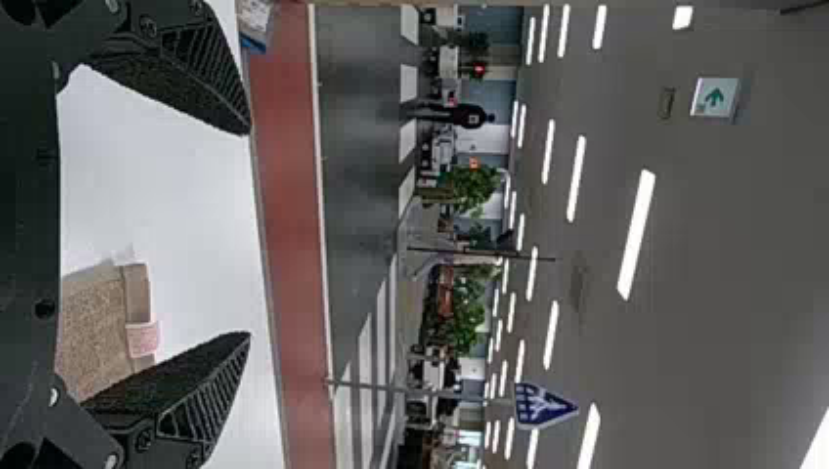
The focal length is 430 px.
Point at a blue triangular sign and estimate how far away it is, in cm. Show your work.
Pixel: (542, 405)
Edge pixels: (517, 406), (577, 406)
Span in pixels = 577 - 517 = 60 px
True span: about 46.9 cm
Depth = focal length * true span / span in pixels = 430 * 46.9 / 60 = 336.1 cm
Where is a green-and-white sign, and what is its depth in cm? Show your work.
Pixel: (714, 96)
Edge pixels: (694, 95), (735, 99)
Span in pixels = sqrt((735 - 694)^2 + (99 - 95)^2) = 41 px
True span: about 23.6 cm
Depth = focal length * true span / span in pixels = 430 * 23.6 / 41 = 247.5 cm
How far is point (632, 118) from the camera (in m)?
4.277
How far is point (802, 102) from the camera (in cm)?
210.4
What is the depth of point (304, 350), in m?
3.105
